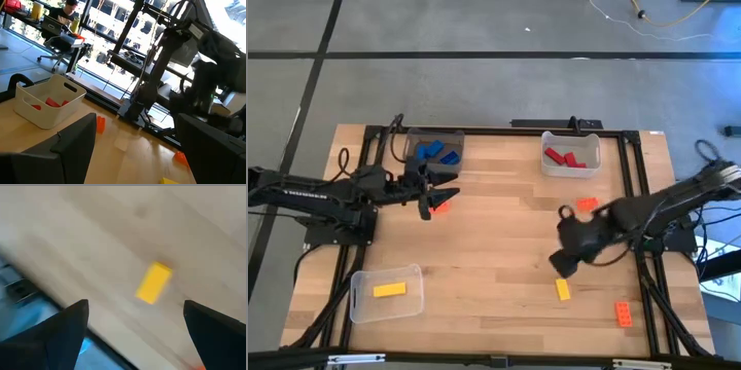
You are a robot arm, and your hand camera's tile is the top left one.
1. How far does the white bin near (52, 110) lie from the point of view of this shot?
That's 43.0 cm.
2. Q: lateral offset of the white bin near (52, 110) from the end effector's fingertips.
Should be 18.8 cm left.
